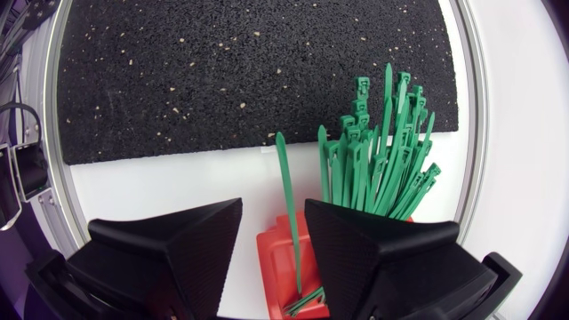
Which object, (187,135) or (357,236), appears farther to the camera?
(187,135)

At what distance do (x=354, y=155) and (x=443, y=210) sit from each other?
0.346 metres

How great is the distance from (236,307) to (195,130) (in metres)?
0.269

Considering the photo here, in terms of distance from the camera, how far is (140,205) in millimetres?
190

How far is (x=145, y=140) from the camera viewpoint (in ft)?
0.555

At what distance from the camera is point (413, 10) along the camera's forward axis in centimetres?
18.5

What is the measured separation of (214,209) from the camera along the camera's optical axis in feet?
0.299

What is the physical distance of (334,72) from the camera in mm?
186

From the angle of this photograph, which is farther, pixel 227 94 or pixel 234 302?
pixel 234 302

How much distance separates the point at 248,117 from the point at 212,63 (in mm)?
62

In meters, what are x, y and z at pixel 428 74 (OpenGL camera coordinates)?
(0.208, 0.104, -0.204)

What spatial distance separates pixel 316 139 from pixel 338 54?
91mm

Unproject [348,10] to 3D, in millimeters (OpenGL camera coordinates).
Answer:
(80, 156, -175)

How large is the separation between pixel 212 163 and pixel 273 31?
0.142 metres

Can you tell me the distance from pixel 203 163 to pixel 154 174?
59mm

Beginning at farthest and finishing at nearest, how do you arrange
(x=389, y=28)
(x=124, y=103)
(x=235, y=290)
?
(x=235, y=290), (x=389, y=28), (x=124, y=103)

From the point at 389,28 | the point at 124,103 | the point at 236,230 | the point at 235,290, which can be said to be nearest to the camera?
the point at 236,230

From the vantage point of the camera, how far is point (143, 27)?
14.7 cm

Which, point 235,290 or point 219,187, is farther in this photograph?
point 235,290

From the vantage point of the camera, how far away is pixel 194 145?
0.179 m

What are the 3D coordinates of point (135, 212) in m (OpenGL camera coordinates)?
(-0.168, -0.075, -0.190)

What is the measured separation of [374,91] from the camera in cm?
19.6

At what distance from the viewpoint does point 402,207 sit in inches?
5.74
